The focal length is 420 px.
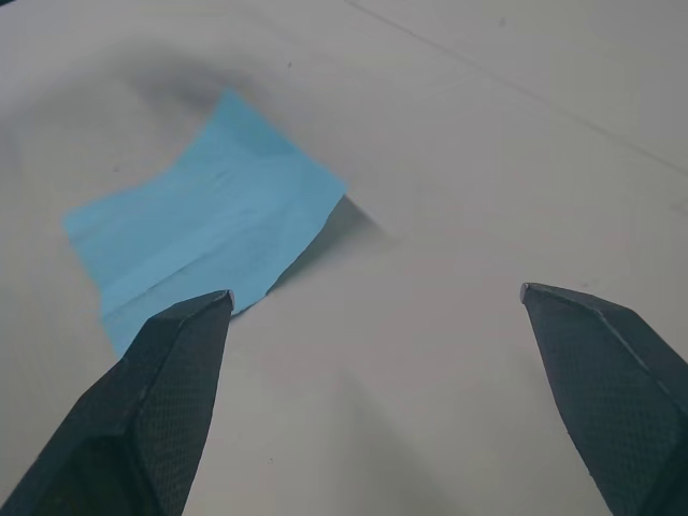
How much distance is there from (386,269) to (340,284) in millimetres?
22

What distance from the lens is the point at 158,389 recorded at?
6.2 centimetres

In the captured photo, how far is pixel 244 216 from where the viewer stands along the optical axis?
23.3 centimetres

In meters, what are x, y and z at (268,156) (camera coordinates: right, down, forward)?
(-0.047, -0.061, 0.259)

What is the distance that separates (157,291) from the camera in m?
0.216

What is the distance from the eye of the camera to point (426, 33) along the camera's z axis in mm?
307

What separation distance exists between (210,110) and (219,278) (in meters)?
0.152

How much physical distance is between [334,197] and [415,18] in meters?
0.195

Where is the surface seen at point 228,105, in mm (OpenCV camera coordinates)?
(-82, -105, 295)

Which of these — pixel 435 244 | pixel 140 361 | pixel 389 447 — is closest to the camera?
pixel 140 361

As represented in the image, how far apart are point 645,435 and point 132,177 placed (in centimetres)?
29.5

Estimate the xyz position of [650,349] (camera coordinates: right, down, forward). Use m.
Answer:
(0.048, 0.015, 0.065)

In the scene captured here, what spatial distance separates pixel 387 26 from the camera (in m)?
0.322

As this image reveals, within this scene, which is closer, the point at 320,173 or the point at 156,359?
the point at 156,359

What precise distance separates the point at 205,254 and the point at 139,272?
3.9 centimetres

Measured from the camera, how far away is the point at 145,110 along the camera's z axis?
12.70 inches

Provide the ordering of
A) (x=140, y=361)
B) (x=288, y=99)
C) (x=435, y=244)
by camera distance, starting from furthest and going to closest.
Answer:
(x=288, y=99) → (x=435, y=244) → (x=140, y=361)

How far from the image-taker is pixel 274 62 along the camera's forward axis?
321 millimetres

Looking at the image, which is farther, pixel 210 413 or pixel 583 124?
pixel 583 124

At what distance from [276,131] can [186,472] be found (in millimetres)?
226

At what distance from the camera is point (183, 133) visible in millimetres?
295

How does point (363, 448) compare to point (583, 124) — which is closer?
point (363, 448)

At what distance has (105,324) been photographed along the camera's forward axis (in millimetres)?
209
